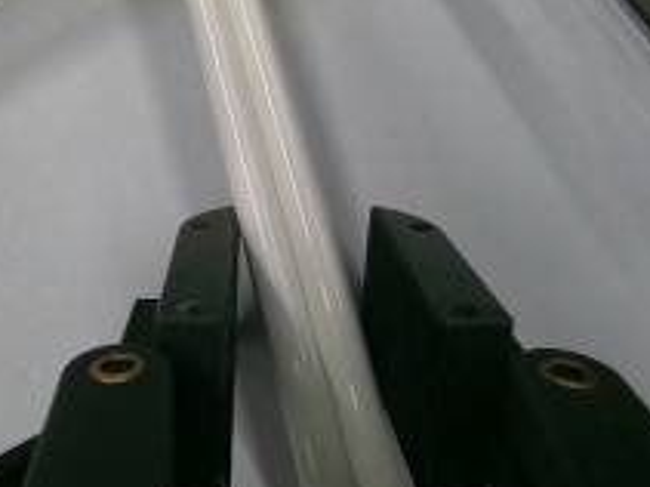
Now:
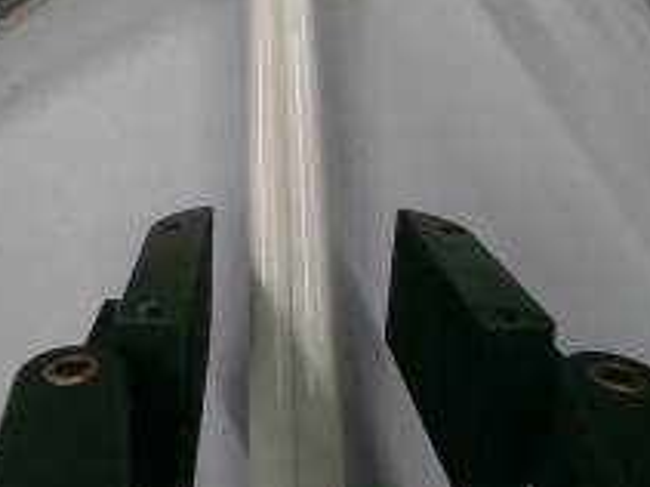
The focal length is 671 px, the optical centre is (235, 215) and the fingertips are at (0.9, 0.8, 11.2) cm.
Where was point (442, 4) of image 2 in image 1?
[408, 9]
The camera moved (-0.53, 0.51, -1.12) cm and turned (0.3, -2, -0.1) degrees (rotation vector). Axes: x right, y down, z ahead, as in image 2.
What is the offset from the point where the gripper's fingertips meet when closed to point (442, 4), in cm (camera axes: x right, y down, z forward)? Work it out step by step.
Same point in image 1: (408, 9)
Lens distortion: small
Corrected for the turn = (408, 9) rotated by (-0.3, 2, 0.1) degrees = (433, 11)
Disparity in x = 433 − 442 = -9 px, too small to triangulate
Depth by eye ≈ 14.1 cm
Right of the camera = (x − centre x) × depth / focal length = (442 − 235) × 14.1 / 671 = 4.3 cm
Down from the camera = (y − centre y) × depth / focal length = (4 − 215) × 14.1 / 671 = -4.4 cm
Offset = (right, down, depth) − fingertips = (4.3, -4.4, 14.1) − (0.9, 0.8, 11.2) = (3.4, -5.2, 2.9) cm
Between the fingers? no
